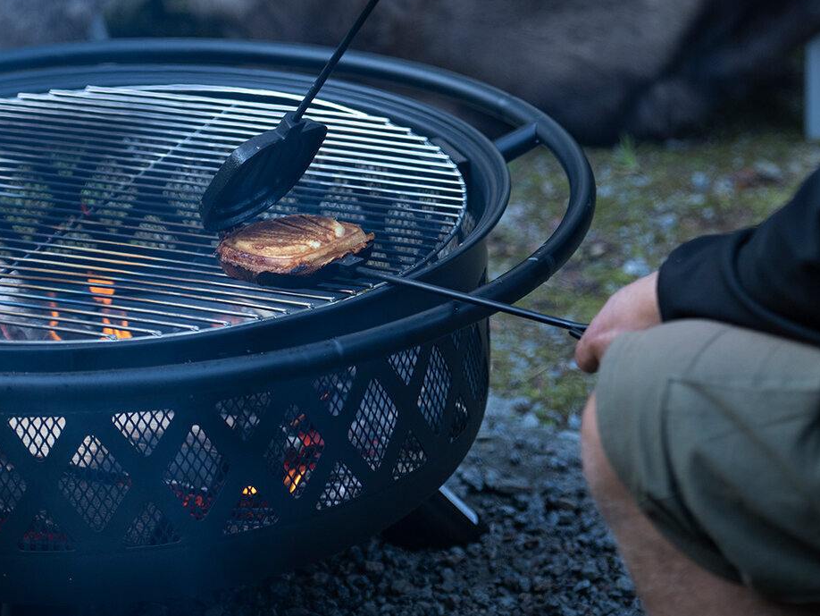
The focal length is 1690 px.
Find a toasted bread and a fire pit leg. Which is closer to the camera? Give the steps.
Toasted bread: pixel (288, 247), depth ≈ 124.7 cm
Fire pit leg: pixel (437, 524), depth ≈ 153.2 cm
Depths: 124.7 < 153.2
Answer: toasted bread
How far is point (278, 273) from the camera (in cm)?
122.3
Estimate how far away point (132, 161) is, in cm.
145.9
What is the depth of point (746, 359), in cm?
107.1
